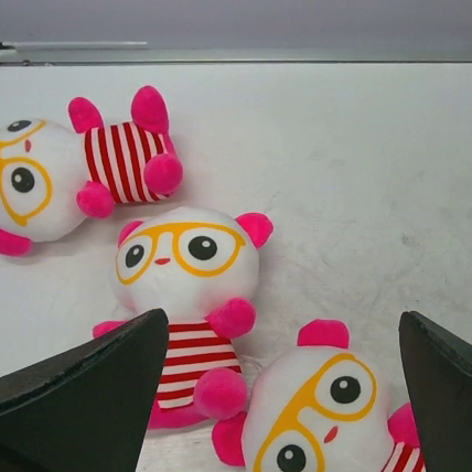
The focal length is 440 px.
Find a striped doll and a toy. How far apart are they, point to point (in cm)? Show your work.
Striped doll: at (185, 261), depth ~ 33.1 cm
Toy: at (45, 177), depth ~ 37.3 cm
Difference in the image plane ~ 15.3 cm
Depth difference = 37.3 - 33.1 = 4.2 cm
Distance = sqrt(difference in the image plane**2 + depth difference**2) = sqrt(15.3**2 + 4.2**2) = 15.9 cm
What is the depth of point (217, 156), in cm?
48.1
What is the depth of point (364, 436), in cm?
29.2
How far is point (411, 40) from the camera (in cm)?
57.1
